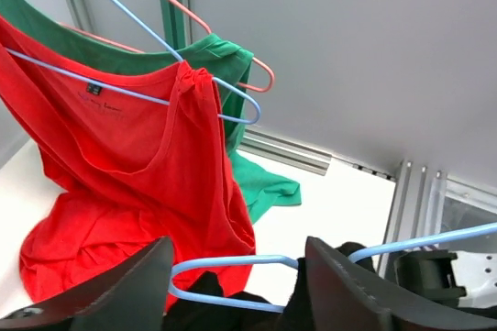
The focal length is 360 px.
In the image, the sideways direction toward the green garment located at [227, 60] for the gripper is left.
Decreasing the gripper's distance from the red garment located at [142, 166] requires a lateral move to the left.
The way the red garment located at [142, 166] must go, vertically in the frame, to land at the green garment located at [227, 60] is up.
